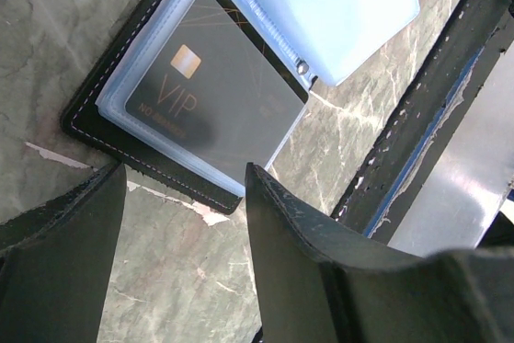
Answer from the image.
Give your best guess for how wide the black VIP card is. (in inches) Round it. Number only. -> 2
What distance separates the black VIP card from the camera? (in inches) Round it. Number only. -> 6
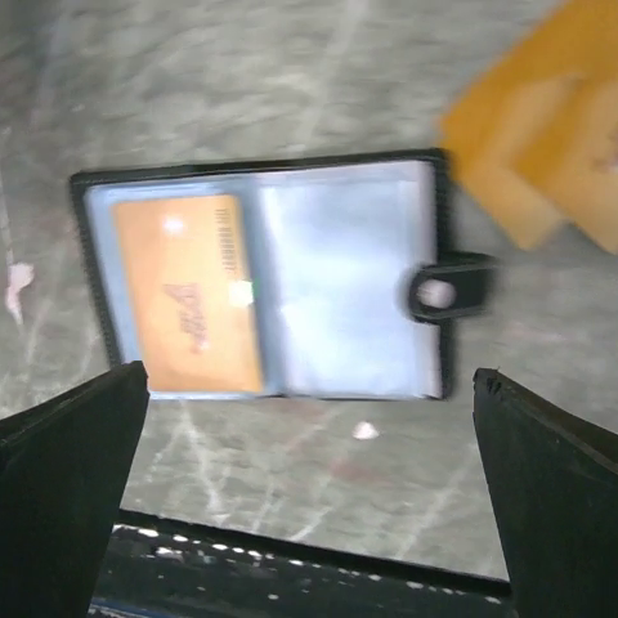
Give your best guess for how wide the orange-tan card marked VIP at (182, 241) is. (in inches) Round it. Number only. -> 2
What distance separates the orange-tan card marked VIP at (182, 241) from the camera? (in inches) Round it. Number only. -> 9
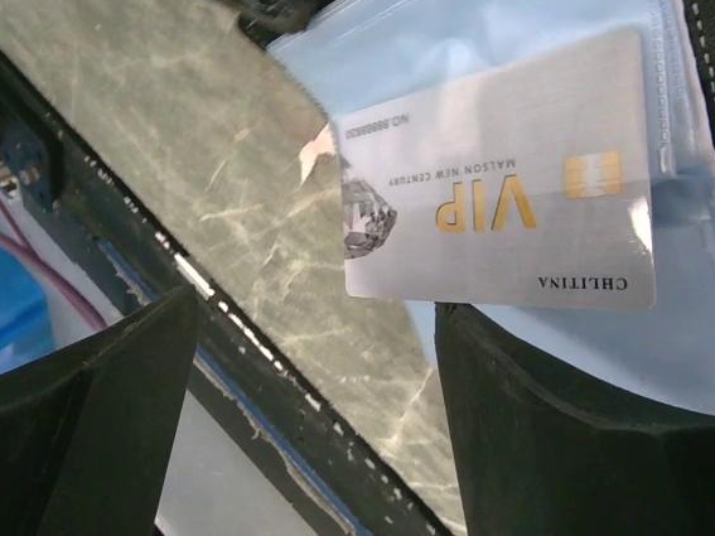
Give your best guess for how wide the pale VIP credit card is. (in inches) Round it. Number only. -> 2
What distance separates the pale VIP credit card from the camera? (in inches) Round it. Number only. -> 5
